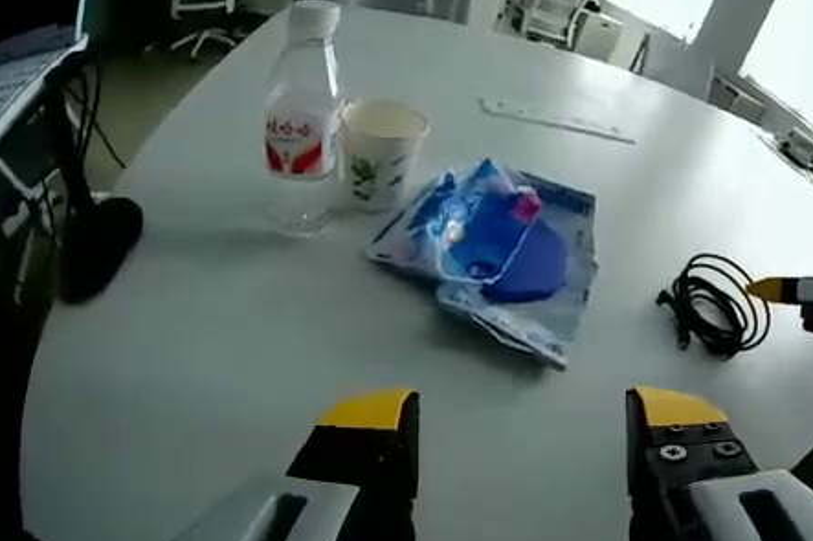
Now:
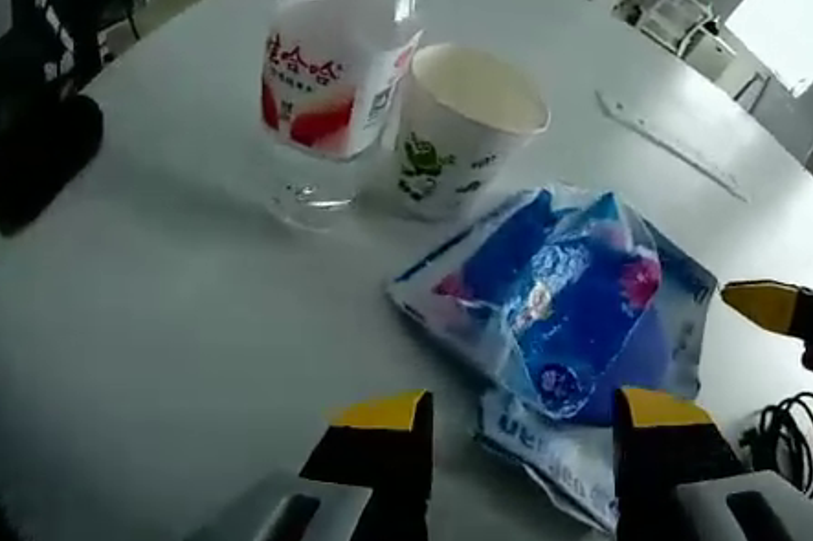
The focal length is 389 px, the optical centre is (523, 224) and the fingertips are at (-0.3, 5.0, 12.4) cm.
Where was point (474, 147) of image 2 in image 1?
[390, 154]
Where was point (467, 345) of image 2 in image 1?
[419, 263]
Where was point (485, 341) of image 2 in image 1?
[427, 254]
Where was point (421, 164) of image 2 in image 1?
[363, 173]
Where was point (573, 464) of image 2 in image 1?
[509, 321]
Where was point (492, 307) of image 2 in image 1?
[427, 240]
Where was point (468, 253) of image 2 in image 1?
[408, 223]
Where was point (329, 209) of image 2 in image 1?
[316, 216]
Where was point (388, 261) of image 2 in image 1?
[359, 239]
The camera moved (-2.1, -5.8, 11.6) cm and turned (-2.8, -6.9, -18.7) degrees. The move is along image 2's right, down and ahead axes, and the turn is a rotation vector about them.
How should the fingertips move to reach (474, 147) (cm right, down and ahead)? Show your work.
In image 1: (390, 154)
Lens distortion: too large to triangulate
Estimated depth: about 17.2 cm
Right of the camera = (x - centre x) * depth / focal length = (474 - 523) * 17.2 / 389 = -2.2 cm
Down from the camera = (y - centre y) * depth / focal length = (147 - 224) * 17.2 / 389 = -3.4 cm
From the fingertips = (right, down, depth) - fingertips = (-2.2, -3.4, 17.2) - (-0.3, 5.0, 12.4) = (-1.9, -8.4, 4.8) cm
Would the fingertips close on that exact spot? no
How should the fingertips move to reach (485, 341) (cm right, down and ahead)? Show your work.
In image 1: (427, 254)
Lens distortion: small
With the camera's turn undone = (427, 254) rotated by (2.8, 6.9, 18.7) degrees = (473, 211)
Parallax in y = 211 - 341 = -130 px
Pixels from centre = 211 - 224 = -13 px
Depth = (focal length * move down - pixels from centre * move ahead) / parallax = (389 * (-5.8) - (-13) * 11.6) / (-130) = (-2256.2 - (-150.8)) / (-130) = -2105.4 / (-130) = 16.2 cm
Right of the camera: about -1.6 cm
Down from the camera: about 5.1 cm
From the fingertips = (right, down, depth) - fingertips = (-1.6, 5.1, 16.2) - (-0.3, 5.0, 12.4) = (-1.3, 0.1, 3.8) cm
Would the fingertips close on that exact spot? no
